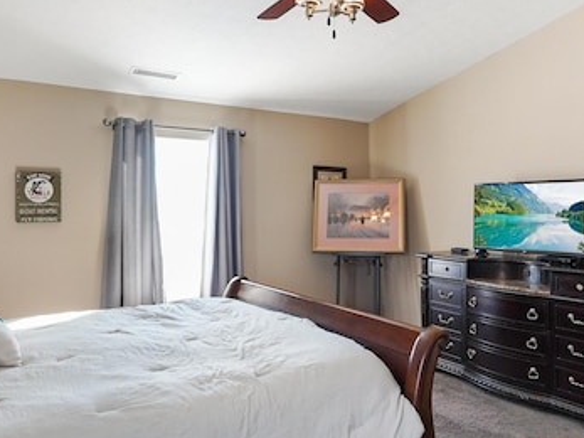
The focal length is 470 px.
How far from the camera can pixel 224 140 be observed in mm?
4705

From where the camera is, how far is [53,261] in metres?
4.09

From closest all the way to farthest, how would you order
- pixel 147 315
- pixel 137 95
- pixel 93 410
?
1. pixel 93 410
2. pixel 147 315
3. pixel 137 95

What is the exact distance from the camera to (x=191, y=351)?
2.12 m

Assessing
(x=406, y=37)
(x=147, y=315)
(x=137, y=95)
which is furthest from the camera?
(x=137, y=95)

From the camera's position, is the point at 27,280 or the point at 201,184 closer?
the point at 27,280

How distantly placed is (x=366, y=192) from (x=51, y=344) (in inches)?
134

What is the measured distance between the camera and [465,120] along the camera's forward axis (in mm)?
4410

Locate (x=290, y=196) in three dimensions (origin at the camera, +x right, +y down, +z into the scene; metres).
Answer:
(0.00, -0.25, 5.17)

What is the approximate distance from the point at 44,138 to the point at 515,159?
396 cm

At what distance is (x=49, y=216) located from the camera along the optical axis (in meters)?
4.07

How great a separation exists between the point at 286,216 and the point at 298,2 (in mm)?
3090

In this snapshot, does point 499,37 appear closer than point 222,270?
Yes

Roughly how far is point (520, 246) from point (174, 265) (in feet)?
10.2

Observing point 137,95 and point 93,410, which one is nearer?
point 93,410

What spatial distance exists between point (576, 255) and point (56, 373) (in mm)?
3231

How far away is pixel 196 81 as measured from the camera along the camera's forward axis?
4.28 m

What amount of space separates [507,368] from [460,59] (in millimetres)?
2684

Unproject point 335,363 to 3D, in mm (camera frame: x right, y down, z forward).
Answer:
(178, 561, 1833)

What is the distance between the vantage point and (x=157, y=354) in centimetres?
208

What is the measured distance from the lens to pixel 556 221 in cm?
335

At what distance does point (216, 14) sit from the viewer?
129 inches

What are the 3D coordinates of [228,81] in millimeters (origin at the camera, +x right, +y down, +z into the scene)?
(-557, -1237, 4324)
